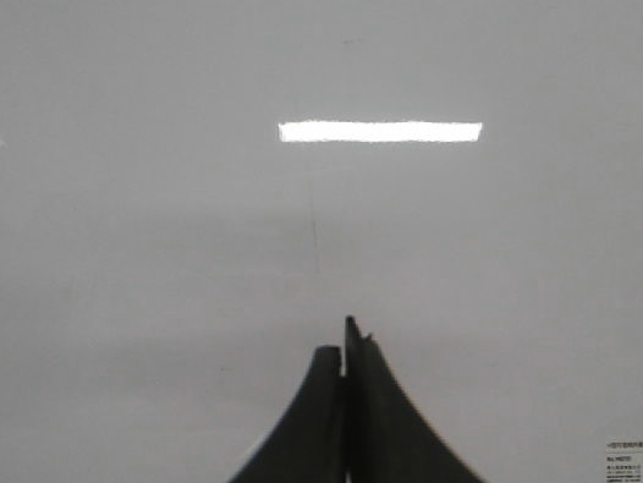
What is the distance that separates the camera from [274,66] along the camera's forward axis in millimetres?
304

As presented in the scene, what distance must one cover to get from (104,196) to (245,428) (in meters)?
0.141

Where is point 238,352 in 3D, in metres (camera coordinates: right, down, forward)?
(-0.043, 0.058, 0.318)

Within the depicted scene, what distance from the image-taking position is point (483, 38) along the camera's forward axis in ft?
0.979

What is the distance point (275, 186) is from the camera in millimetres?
308

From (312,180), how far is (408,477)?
0.799ft

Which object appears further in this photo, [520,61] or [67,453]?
[67,453]

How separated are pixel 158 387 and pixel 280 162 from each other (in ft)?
0.440

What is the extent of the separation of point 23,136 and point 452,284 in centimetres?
23.2

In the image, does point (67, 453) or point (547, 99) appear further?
point (67, 453)

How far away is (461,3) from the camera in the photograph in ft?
0.977

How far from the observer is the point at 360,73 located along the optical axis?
0.991 feet

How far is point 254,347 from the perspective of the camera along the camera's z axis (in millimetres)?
317

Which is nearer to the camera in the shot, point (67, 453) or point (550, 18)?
point (550, 18)

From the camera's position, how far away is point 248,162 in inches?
12.11

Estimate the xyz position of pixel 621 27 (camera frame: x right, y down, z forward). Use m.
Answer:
(0.150, -0.107, 0.296)

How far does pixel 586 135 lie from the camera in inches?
11.84

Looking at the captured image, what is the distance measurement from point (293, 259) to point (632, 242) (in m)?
0.173

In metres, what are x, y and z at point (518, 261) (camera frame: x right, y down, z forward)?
(0.101, 0.010, 0.308)

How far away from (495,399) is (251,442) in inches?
5.13

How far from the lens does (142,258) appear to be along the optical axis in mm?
315
